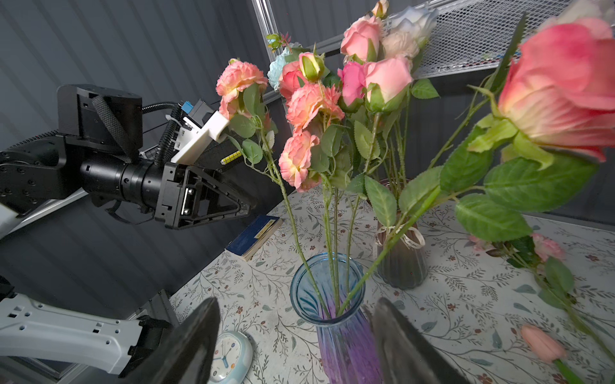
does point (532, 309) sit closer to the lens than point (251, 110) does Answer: no
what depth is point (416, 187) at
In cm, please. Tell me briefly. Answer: Its depth is about 18.7 cm.
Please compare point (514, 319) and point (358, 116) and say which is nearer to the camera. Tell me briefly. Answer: That would be point (358, 116).
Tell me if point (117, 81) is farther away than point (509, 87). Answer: yes
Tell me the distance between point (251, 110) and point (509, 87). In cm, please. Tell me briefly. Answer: My estimate is 20.3 cm.
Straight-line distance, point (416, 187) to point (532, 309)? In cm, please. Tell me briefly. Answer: My estimate is 40.8 cm.
